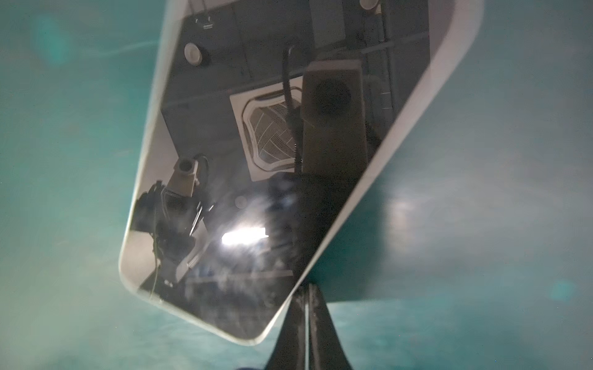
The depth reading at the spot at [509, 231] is 8 centimetres.
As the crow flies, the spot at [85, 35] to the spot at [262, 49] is 7 centimetres.
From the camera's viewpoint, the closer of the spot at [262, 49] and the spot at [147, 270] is the spot at [262, 49].
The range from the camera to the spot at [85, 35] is 7 centimetres.
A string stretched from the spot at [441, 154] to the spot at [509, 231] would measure 4 centimetres.
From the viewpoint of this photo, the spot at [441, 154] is 8 centimetres away.
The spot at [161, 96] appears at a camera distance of 8 centimetres.
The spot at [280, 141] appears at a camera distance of 8 centimetres.
